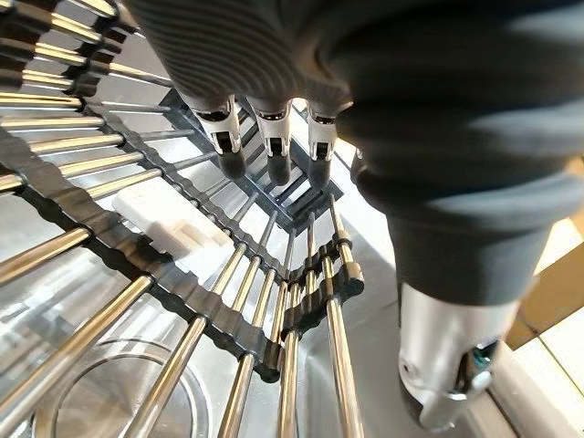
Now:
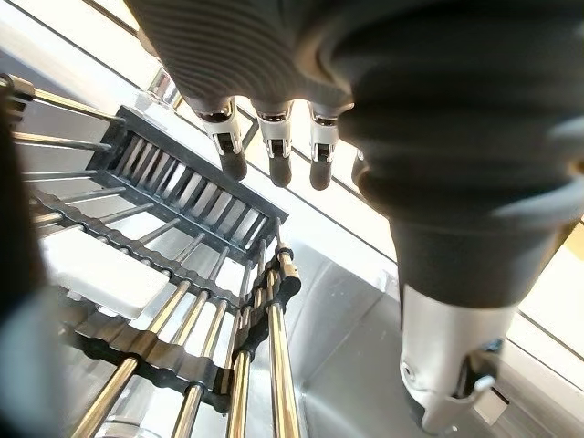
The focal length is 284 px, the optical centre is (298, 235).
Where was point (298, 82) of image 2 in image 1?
on the gripper
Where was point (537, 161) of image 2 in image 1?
on the gripper
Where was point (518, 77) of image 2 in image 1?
on the gripper
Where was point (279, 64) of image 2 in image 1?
on the gripper
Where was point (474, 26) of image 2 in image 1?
on the gripper
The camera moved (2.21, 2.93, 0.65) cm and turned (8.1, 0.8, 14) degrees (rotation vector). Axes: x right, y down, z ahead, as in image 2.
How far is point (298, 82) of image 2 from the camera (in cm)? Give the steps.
Match in image 1: it moves with the camera, so can't triangulate
Depth by eye ≈ 8.0 cm
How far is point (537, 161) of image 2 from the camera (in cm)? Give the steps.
Match in image 1: it moves with the camera, so can't triangulate
Depth by eye ≈ 5.0 cm
